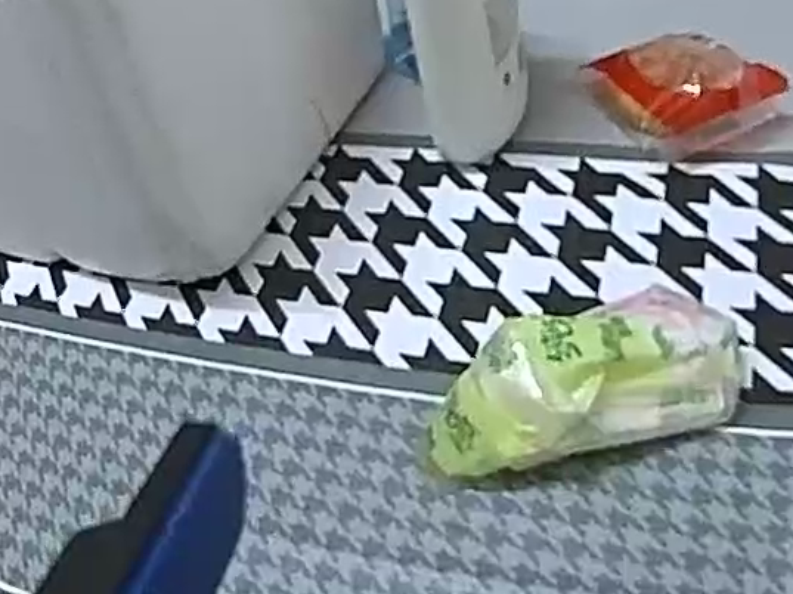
In real life, the one that is shorter in length out of the white foam box @ (x=107, y=5) and the green soft packet @ (x=594, y=381) is the green soft packet.
In image terms, the vertical direction the green soft packet @ (x=594, y=381) must move to reach the red packet @ (x=690, y=93) is up.
camera-frame move from the white foam box @ (x=107, y=5) to the red packet @ (x=690, y=93): 19 cm to the right, 2 cm down and 11 cm forward
